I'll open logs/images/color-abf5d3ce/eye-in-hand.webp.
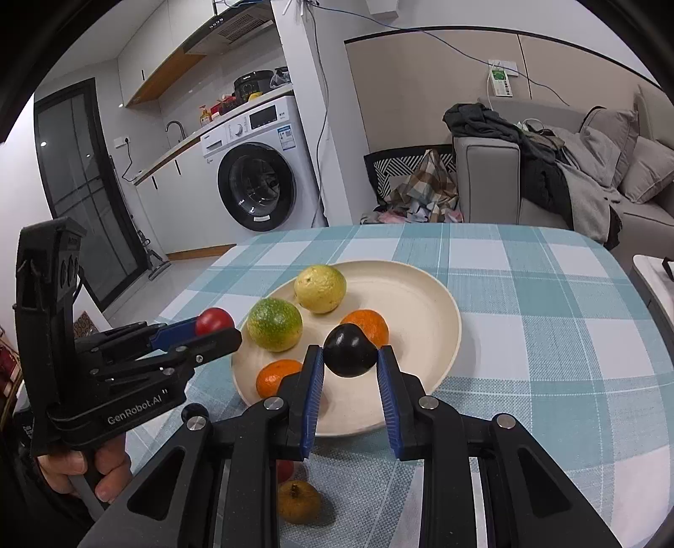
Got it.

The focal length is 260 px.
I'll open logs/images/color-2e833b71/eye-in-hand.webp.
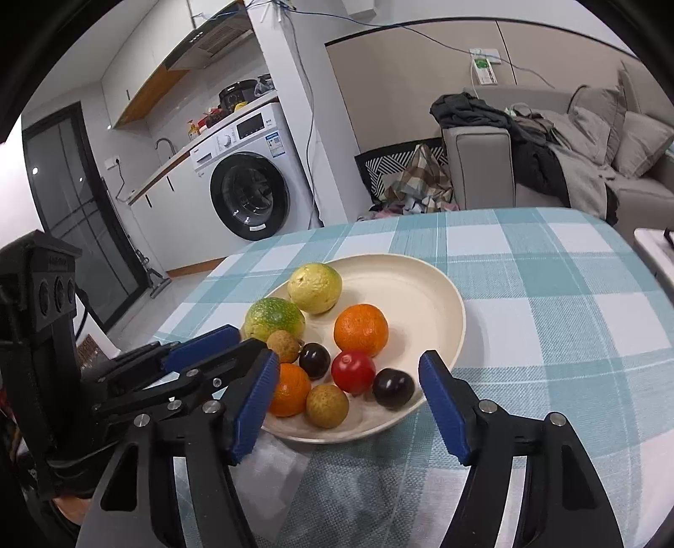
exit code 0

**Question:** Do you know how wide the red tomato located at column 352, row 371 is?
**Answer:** 0.028 metres

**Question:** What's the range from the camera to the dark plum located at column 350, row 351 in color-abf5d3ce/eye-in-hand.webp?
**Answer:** 0.115 metres

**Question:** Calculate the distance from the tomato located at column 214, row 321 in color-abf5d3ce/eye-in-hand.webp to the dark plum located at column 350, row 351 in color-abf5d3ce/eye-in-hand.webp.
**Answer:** 0.111 metres

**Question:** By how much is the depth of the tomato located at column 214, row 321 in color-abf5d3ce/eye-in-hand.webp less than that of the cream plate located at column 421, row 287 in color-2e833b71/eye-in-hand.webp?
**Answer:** 0.058 metres

